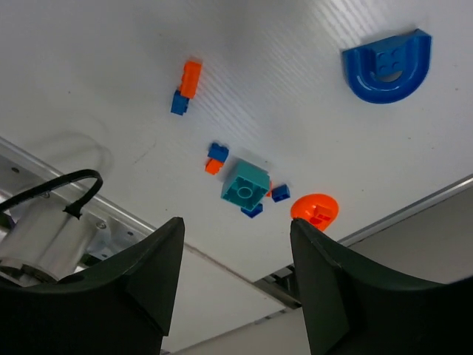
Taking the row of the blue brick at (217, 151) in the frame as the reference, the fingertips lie below it.
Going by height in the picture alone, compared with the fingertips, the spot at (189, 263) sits lower.
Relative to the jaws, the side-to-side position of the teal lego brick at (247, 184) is 8 millimetres right.
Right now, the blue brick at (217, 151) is 105 millimetres from the gripper tips.
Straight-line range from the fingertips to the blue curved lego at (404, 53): 146 millimetres.
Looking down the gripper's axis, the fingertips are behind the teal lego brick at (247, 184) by 78 millimetres.
